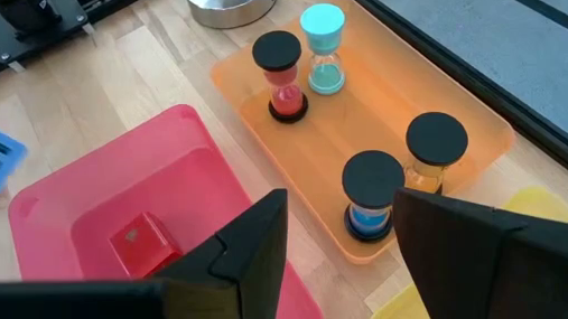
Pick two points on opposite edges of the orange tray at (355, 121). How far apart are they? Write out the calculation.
Real size ≈ 20.4 cm
Edge pixels: (282, 171), (425, 58)
Apparent size = √((425 - 282)² + (171 - 58)²) = 182 px
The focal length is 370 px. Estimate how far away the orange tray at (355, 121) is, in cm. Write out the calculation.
Depth = focal length · real size / apparent size = 370 · 20.4 / 182 = 41.5 cm
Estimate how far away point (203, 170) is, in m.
0.40
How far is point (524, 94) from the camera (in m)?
1.38
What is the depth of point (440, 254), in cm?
7.6
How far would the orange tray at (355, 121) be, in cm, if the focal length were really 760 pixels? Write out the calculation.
Depth = focal length · real size / apparent size = 760 · 20.4 / 182 = 85.2 cm
